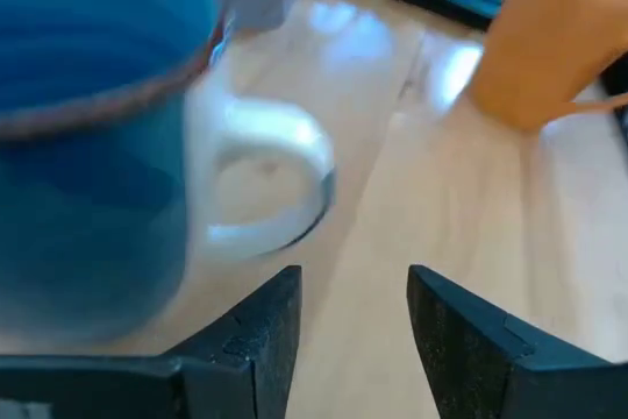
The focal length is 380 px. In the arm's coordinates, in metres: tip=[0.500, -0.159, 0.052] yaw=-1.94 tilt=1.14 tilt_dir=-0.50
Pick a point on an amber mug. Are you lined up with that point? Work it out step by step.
Amber mug: at (558, 58)
Where the gripper would land if it went straight down: (312, 350)
Offset right in the image ≈ 0.143 m
Offset up in the image ≈ 0.176 m
Image right, in the arm's axes = (cos(yaw), sin(yaw)) = (cos(-1.94), sin(-1.94)) = (-0.361, -0.933)
Image up, in the arm's axes = (-sin(yaw), cos(yaw)) = (0.933, -0.361)
Move = offset right × image right + offset up × image up = 0.143 × (-0.361, -0.933) + 0.176 × (0.933, -0.361) = (0.113, -0.197) m
Goal = tip + move = (0.500, -0.159) + (0.113, -0.197) = (0.613, -0.356) m
Distance to move = √(0.113² + (-0.197)²) = 0.227 m
Lined up (within 0.02 m)? 0.227 ≥ 0.02, so no
